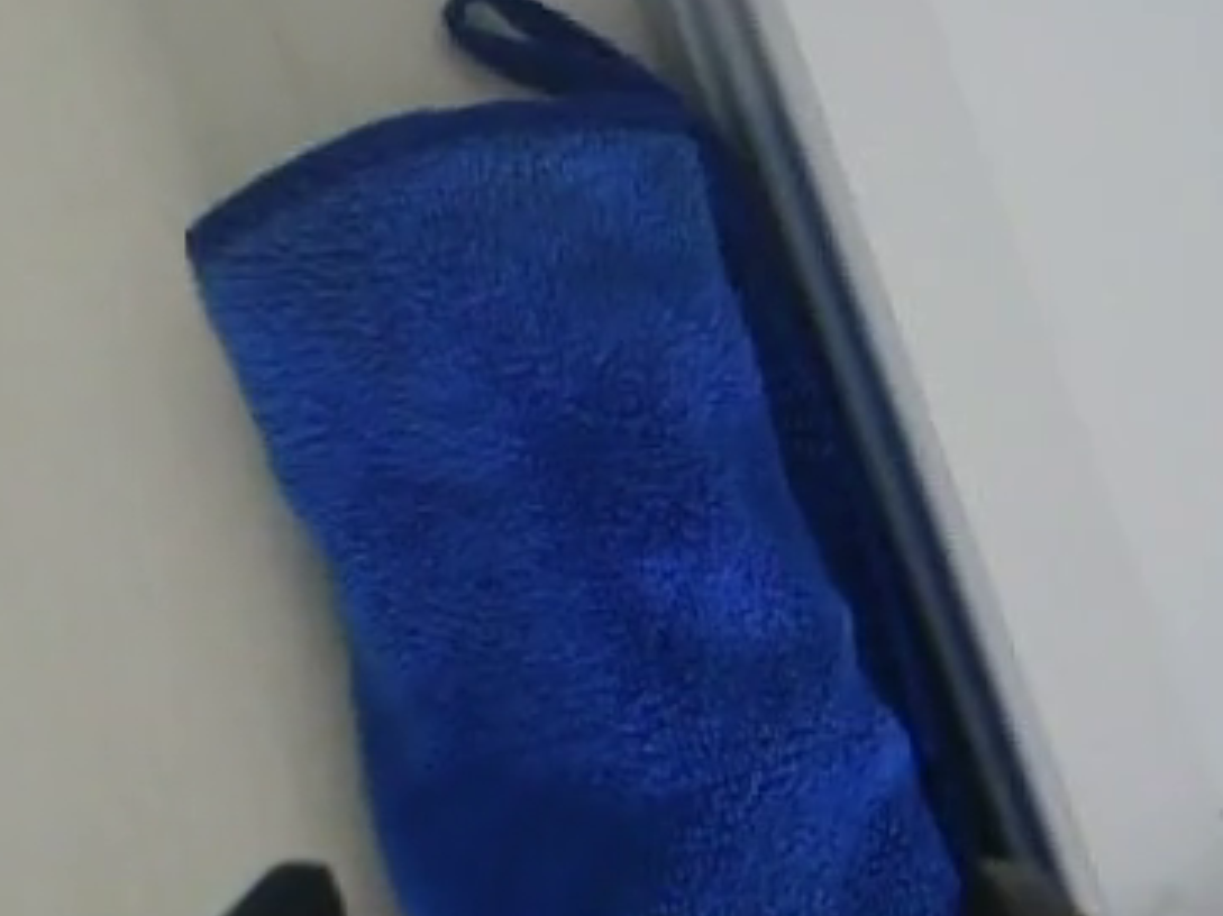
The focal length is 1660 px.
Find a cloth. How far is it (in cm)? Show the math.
Location: (665, 853)
Edges: (364, 751), (850, 616)
Span in pixels = sqrt((850 - 364)^2 + (751 - 616)^2) = 504 px
Physical span: about 6.1 cm
Depth = focal length * physical span / span in pixels = 1660 * 6.1 / 504 = 20.1 cm
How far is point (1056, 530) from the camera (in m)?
0.248
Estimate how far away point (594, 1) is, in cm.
24.5
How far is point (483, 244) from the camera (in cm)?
19.4
